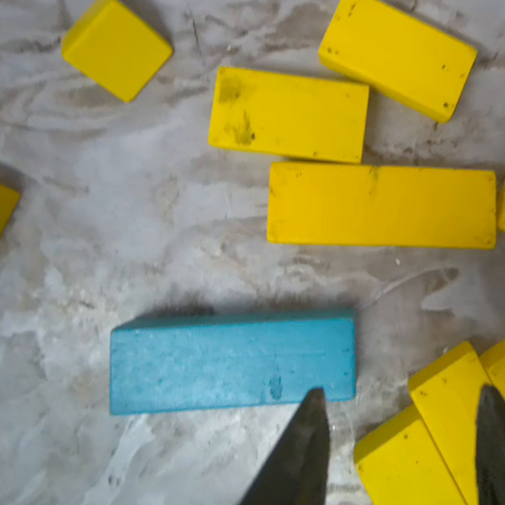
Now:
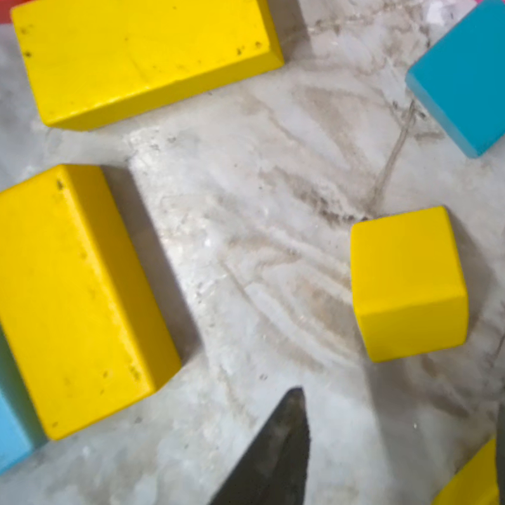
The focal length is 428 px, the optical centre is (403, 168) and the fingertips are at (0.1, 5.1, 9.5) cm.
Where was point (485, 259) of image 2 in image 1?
[153, 0]
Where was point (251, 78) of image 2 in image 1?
out of view
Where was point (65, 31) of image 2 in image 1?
out of view
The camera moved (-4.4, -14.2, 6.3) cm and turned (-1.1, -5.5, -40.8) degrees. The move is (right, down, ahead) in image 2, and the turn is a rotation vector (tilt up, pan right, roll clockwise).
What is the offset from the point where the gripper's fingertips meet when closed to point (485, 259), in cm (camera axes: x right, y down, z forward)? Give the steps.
Same point in image 1: (153, 0)
Lens distortion: small
Corrected for the turn = (153, 0) rotated by (1.1, 5.5, 40.8) degrees = (366, -110)
Shift in y = -110 - 259 = -369 px
Pixels from centre = -110 - 168 = -278 px
Depth = (focal length * move down - pixels from centre * move ahead) / shift = (428 * (-14.2) - (-278) * 6.3) / (-369) = (-6077.6 - (-1751.4)) / (-369) = -4326.2 / (-369) = 11.7 cm
Right of the camera ~ 2.3 cm
Down from the camera ~ 2.3 cm
Offset = (right, down, depth) - fingertips = (2.3, 2.3, 11.7) - (0.1, 5.1, 9.5) = (2.2, -2.8, 2.2) cm
Between the fingers? no
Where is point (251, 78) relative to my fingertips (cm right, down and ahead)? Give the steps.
Same point in image 1: out of view, so can't triangulate
Depth ~ 12.4 cm
Right of the camera ~ -4.4 cm
Down from the camera ~ -2.4 cm
Offset = (right, down, depth) - fingertips = (-4.4, -2.4, 12.4) - (0.1, 5.1, 9.5) = (-4.5, -7.5, 2.9) cm
Between the fingers? no
